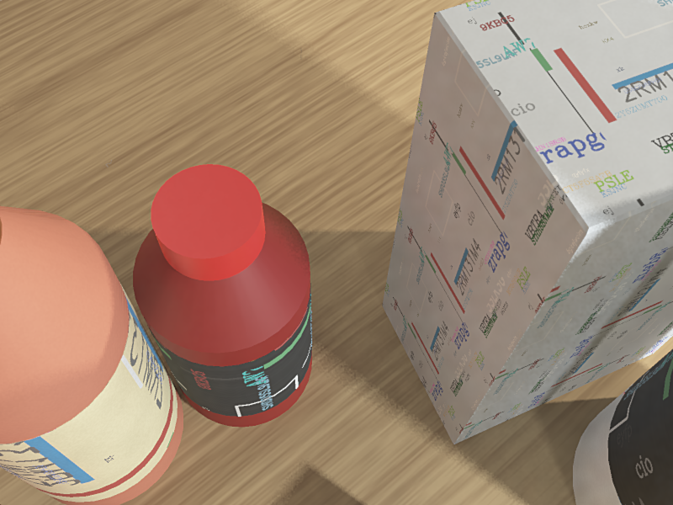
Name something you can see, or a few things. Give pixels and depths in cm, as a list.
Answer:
- bottle (226, 295): 21.1 cm

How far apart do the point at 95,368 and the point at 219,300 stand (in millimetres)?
39

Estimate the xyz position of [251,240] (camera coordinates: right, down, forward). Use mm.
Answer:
(-23, -3, 200)

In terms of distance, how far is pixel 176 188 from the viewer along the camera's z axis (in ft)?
0.673

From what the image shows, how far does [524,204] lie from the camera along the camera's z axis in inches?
6.48

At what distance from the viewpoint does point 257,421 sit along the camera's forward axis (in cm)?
28.8

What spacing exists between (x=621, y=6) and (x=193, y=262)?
12.2cm

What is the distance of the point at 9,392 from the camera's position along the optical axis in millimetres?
175

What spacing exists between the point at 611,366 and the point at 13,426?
21.5 cm

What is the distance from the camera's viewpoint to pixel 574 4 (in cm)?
17.3

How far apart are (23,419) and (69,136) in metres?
0.206

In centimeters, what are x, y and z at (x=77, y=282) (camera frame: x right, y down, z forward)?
(-6.4, 0.7, 18.4)

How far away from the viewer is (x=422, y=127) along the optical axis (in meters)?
0.204

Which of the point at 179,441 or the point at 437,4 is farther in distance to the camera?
the point at 437,4

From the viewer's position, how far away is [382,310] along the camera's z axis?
12.45 inches

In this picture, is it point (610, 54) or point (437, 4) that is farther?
point (437, 4)

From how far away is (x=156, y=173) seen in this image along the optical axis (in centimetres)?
34.7

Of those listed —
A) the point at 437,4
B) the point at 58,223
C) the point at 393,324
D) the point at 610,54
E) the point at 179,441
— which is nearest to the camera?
the point at 610,54
